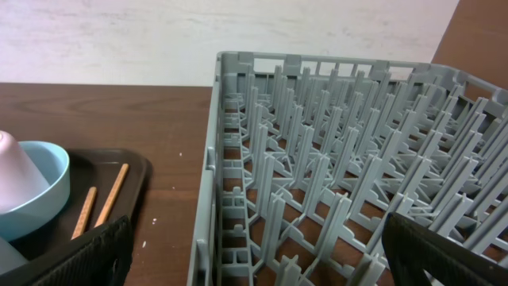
Q1. You're trying to reach the light blue cup @ (25, 218). Move left or right?
A1. left

Q2. If the hand keeps moving straight where it points, how far until the fingertips are level with the light blue cup @ (25, 218) (millimetres)? Just the number.
A2. 112

